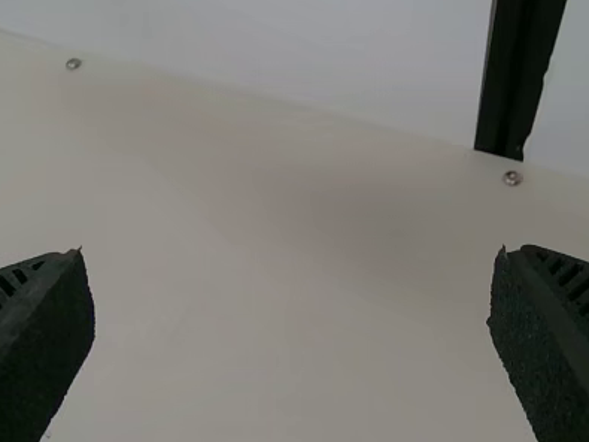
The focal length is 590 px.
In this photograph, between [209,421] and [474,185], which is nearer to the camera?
[209,421]

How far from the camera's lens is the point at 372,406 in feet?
1.224

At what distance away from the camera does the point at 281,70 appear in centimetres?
49.8

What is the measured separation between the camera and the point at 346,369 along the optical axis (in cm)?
38.9

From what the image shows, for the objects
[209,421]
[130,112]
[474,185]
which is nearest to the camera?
[209,421]

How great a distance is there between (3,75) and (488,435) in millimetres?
561

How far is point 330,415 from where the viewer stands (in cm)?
37.5

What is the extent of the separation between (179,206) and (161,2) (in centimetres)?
17.1

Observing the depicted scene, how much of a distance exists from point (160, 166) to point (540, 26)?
1.045ft

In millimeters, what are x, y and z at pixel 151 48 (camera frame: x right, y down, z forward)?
(-133, -160, 556)

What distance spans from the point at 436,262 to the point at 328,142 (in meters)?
0.142

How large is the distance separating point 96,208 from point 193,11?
0.181 meters

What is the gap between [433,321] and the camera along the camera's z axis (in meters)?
0.396

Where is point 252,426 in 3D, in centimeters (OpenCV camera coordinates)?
(-2.7, 13.3, 37.9)

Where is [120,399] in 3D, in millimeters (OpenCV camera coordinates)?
(-118, 122, 405)

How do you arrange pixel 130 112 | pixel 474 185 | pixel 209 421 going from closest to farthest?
1. pixel 209 421
2. pixel 474 185
3. pixel 130 112

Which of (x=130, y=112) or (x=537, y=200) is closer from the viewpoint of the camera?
(x=537, y=200)

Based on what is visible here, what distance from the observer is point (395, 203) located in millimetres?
451

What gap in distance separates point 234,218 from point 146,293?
3.45 inches

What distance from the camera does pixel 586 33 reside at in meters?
0.338

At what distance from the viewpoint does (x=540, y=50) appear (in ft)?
1.190

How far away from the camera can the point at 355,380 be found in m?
0.384

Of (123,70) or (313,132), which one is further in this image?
(123,70)
